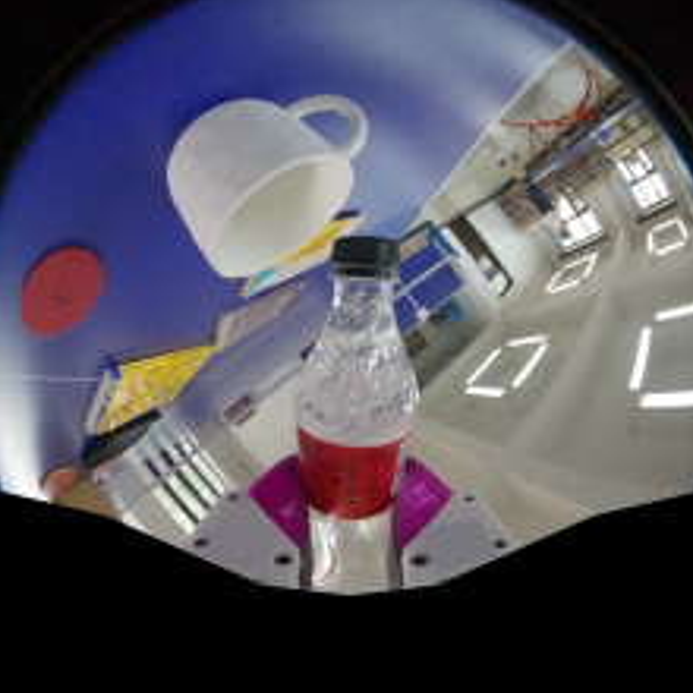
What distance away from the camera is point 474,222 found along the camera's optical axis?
7054mm

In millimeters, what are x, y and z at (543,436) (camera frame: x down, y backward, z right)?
(1087, -2547, 2368)

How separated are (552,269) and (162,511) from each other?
1175.6 cm

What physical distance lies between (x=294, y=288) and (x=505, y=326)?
7.441 meters

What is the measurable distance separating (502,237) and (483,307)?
2.642m

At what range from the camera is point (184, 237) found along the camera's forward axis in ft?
0.666

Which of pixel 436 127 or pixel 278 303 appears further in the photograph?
pixel 278 303

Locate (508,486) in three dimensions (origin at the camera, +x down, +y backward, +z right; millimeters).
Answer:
(1554, -2349, 1787)

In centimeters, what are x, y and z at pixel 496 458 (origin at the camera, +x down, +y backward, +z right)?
(128.2, -262.3, 170.6)

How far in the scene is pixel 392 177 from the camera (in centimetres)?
38.4

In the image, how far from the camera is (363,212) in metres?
0.455

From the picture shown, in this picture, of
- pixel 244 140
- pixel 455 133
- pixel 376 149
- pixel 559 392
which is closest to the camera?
pixel 244 140

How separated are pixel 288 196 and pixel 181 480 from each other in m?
5.157

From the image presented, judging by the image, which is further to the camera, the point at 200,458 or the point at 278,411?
the point at 278,411

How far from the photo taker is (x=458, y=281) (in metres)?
6.409

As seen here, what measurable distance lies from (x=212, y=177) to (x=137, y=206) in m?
0.074

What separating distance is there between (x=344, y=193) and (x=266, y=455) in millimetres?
6316

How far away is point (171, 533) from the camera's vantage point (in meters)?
2.047

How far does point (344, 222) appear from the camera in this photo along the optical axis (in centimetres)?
40.5

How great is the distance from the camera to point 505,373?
17.426 ft

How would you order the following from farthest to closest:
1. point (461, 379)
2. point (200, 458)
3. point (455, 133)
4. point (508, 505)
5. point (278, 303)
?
point (461, 379) > point (200, 458) > point (508, 505) > point (278, 303) > point (455, 133)

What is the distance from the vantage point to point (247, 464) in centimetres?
559.5

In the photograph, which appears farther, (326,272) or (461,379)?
(461,379)
